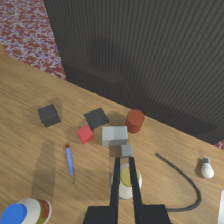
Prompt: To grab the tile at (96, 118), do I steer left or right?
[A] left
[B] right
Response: A

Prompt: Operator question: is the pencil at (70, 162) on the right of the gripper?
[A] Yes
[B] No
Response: B

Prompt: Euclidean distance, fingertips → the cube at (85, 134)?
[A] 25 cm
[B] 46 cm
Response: A

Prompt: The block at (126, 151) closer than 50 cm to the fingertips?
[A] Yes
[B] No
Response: A

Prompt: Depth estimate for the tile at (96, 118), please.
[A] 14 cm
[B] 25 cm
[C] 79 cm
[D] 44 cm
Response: D

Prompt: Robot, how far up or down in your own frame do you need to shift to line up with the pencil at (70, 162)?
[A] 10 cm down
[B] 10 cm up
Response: A

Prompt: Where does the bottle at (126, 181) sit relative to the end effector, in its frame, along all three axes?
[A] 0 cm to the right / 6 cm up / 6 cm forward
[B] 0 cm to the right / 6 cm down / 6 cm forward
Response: B

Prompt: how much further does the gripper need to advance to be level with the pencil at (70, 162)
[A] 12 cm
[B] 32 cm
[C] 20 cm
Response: C

